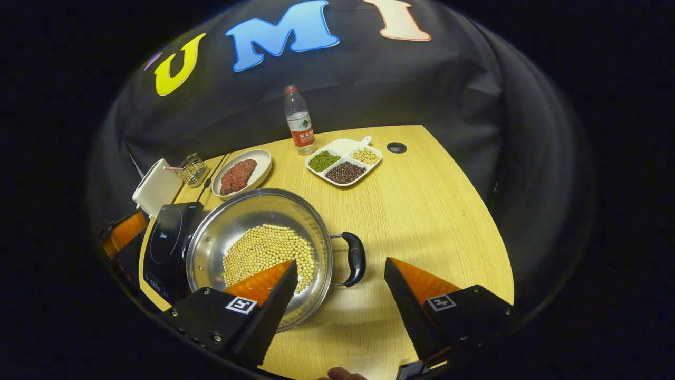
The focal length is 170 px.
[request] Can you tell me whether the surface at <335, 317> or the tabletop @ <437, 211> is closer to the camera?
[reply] the surface at <335, 317>
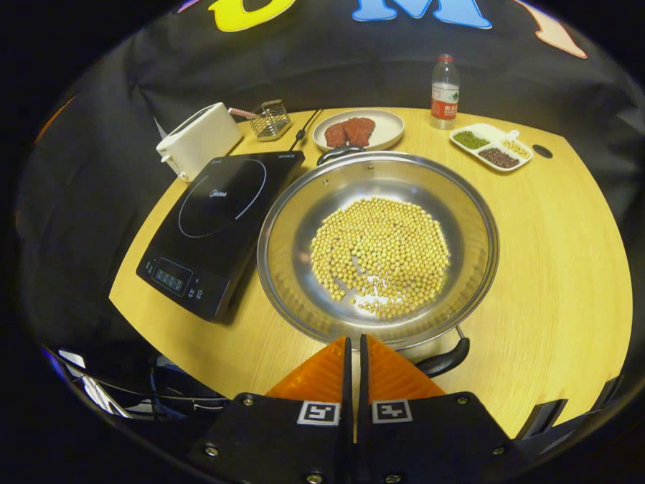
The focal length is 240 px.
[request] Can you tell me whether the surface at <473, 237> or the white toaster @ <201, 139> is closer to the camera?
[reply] the surface at <473, 237>
